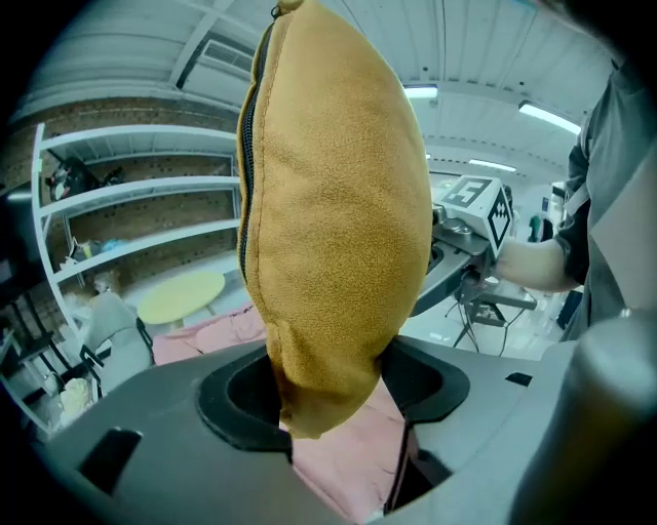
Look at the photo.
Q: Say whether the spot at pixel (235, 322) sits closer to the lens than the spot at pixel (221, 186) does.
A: yep
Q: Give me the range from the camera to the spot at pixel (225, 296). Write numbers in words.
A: sixty-three inches
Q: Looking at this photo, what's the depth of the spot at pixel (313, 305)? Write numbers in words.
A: two inches
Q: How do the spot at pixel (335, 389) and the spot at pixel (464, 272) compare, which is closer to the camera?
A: the spot at pixel (335, 389)
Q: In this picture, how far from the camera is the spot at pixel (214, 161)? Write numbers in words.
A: fifty-six inches
